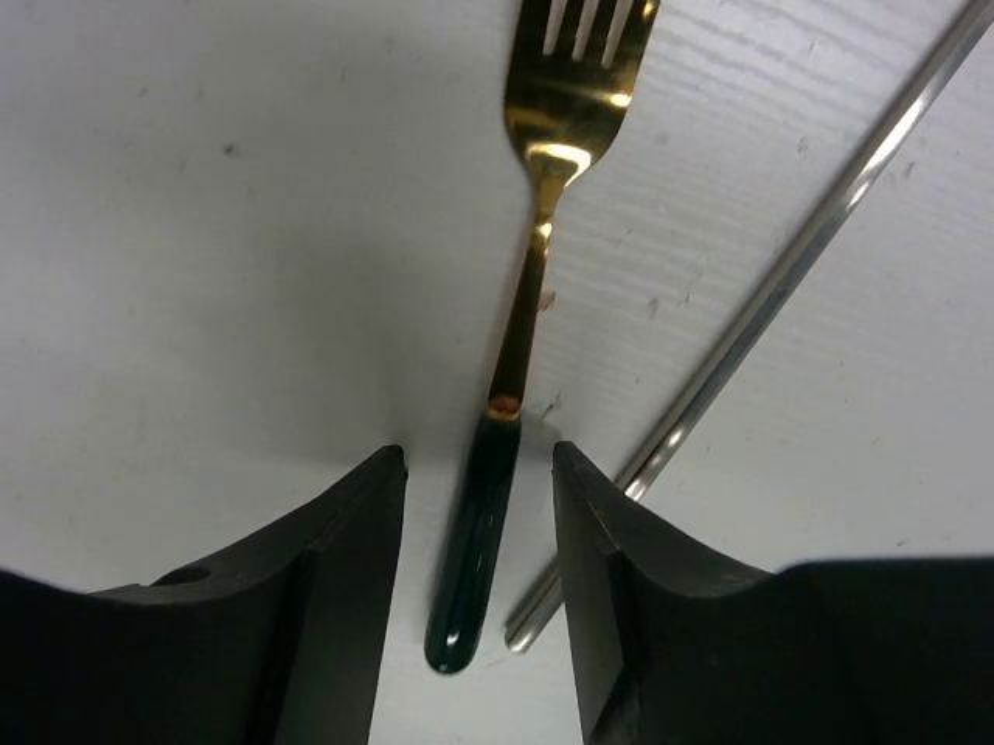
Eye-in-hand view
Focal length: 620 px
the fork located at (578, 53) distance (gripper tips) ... 8.9 centimeters
